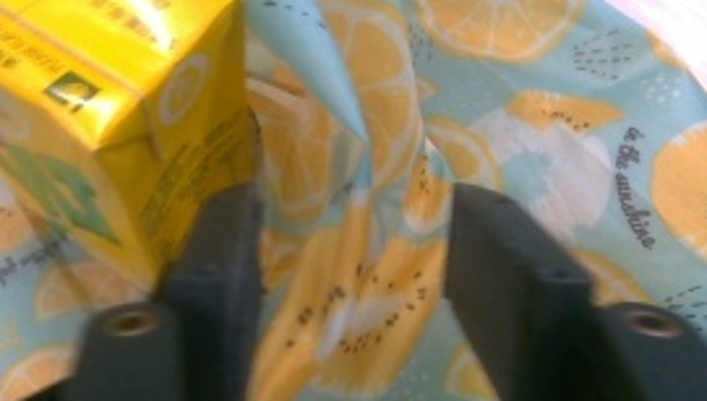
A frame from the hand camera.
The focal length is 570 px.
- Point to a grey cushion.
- There isn't a grey cushion in this view.
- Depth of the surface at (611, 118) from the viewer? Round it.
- 17cm from the camera.
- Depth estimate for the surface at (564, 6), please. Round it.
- Approximately 18cm.
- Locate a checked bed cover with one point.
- I can't find the checked bed cover in this picture.
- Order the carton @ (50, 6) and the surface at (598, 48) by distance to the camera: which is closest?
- The carton @ (50, 6), by the look of it.
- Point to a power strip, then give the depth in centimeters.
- This photo doesn't show any power strip.
